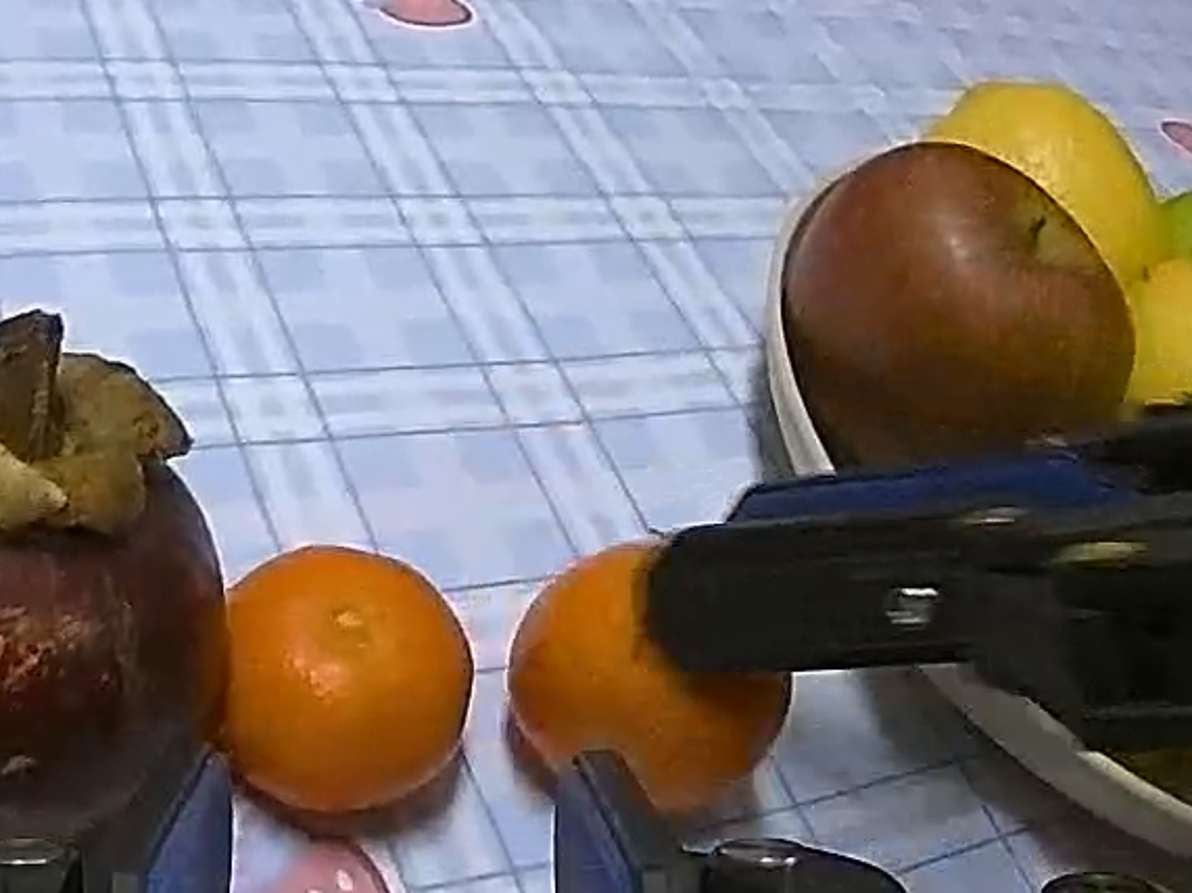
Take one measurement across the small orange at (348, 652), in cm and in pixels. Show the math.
Actual size ≈ 3.5 cm
Endpoints: (344, 816), (352, 547)
Apparent size = sqrt((352 - 344)^2 + (816 - 547)^2) = 269 px
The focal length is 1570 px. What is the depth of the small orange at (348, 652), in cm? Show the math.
Depth = focal length * actual size / apparent size = 1570 * 3.5 / 269 = 20.4 cm
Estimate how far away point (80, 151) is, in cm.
30.9
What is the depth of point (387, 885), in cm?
20.7
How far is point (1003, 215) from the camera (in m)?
0.253
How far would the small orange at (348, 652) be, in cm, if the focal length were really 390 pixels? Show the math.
Depth = focal length * actual size / apparent size = 390 * 3.5 / 269 = 5.1 cm
